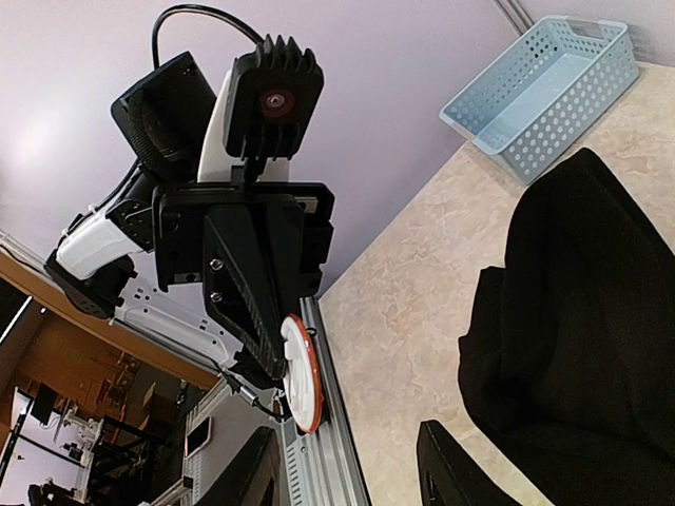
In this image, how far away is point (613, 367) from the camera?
0.218m

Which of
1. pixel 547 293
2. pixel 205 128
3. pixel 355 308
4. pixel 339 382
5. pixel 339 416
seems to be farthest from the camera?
pixel 355 308

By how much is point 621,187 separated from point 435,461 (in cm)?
26.7

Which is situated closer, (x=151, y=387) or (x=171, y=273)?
(x=171, y=273)

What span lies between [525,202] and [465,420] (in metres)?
0.234

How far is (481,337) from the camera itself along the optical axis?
0.365 meters

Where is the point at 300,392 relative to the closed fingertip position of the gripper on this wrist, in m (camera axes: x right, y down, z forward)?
(-0.015, -0.004, 0.025)

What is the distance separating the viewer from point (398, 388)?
44.1cm

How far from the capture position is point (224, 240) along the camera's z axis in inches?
5.94

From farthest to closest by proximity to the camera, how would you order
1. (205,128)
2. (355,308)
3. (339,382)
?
(355,308) → (339,382) → (205,128)

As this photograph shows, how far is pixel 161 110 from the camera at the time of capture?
7.59 inches

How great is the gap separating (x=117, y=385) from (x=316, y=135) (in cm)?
508.9

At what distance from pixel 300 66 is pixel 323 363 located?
52.4 cm

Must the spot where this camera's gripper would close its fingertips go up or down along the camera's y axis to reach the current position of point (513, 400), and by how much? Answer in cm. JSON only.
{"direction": "down", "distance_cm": 7.5}

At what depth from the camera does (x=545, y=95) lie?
0.498m

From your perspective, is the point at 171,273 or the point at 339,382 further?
the point at 339,382

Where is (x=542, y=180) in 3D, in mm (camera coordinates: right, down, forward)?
(164, -59, 255)

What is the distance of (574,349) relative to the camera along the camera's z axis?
0.242 meters

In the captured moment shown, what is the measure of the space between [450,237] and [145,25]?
23.55 inches

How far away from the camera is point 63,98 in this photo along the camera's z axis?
1.507 ft

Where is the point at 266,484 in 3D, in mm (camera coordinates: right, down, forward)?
(-20, 62, 81)

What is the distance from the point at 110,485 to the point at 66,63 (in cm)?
373.6

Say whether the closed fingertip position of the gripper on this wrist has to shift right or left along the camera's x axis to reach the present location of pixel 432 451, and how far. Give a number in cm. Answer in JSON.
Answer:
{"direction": "right", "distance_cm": 2.1}

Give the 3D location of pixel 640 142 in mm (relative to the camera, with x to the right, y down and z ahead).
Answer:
(372, -137, 321)

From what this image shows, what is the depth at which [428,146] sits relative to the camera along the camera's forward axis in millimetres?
658

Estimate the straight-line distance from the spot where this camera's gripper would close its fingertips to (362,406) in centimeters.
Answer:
41.1

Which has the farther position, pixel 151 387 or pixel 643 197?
pixel 151 387
